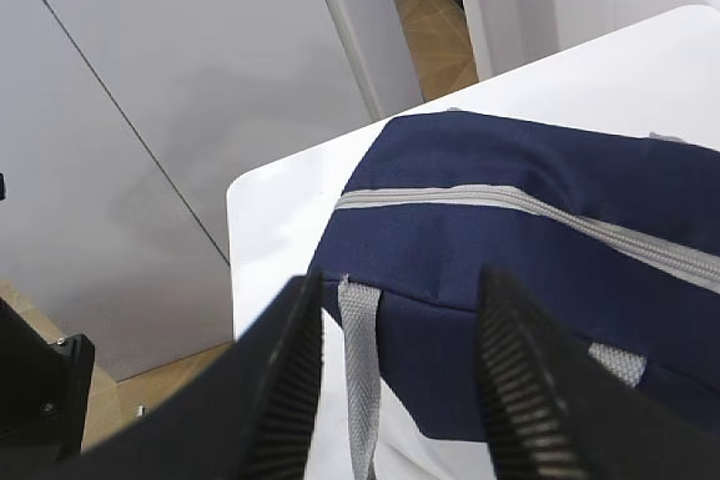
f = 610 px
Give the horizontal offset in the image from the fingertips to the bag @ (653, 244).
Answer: It comes to 4.3 in to the right.
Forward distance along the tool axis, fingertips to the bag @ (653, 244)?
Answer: Around 4.8 in forward.
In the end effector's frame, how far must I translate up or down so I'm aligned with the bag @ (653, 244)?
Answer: The gripper should go 2.4 in down.
